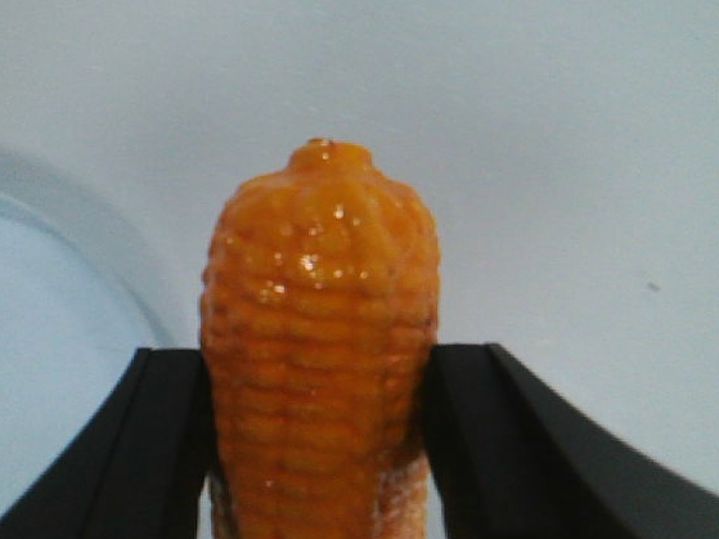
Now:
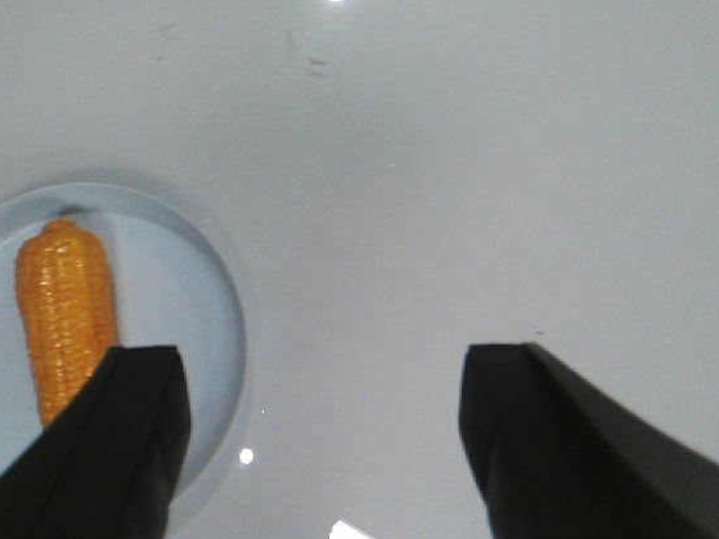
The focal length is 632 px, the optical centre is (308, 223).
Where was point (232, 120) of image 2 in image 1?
[70, 11]
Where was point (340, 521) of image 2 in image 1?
out of view
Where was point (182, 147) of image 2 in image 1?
[5, 73]
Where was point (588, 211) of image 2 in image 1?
[708, 33]
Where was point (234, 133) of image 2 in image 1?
[79, 31]
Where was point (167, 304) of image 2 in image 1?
[35, 321]
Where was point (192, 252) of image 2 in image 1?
[55, 236]
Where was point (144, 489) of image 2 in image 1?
on the gripper
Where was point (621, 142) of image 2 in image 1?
out of view
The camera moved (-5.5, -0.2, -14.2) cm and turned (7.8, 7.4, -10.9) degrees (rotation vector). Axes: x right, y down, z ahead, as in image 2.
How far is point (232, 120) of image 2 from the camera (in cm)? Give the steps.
Same point in image 1: (70, 11)
Lens distortion: small
Without the rotation = (70, 11) rotated by (-7.8, -7.4, 10.9) degrees = (22, 45)
Parallax in x = 22 − 232 = -210 px
Pixels from centre = 22 − 308 = -286 px
Depth = (focal length × move right − pixels from centre × move ahead) ÷ parallax = (632 × (-5.5) − (-286) × (-14.2)) ÷ (-210) = (-3476 − 4061.2) ÷ (-210) = -7537.2 ÷ (-210) = 35.9 cm
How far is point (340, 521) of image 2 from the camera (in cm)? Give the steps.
Same point in image 1: out of view, so can't triangulate
Depth ≈ 33.3 cm
